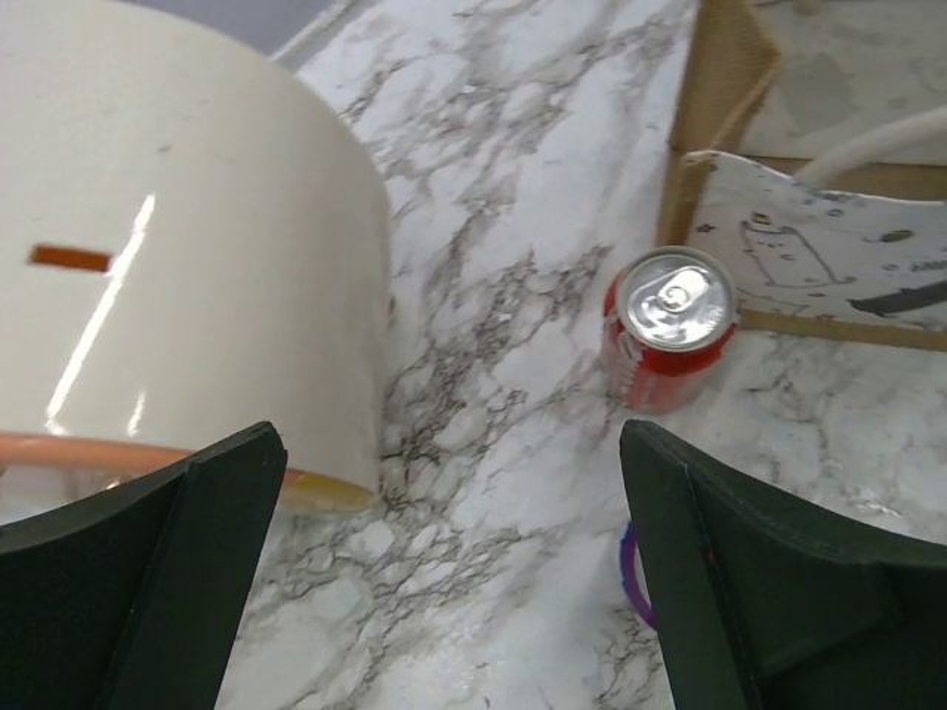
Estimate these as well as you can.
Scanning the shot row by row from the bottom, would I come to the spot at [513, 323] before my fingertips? No.
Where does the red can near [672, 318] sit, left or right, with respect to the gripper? Going by the photo, right.
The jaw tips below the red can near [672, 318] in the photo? Yes.
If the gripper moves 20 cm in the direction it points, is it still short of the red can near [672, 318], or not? No
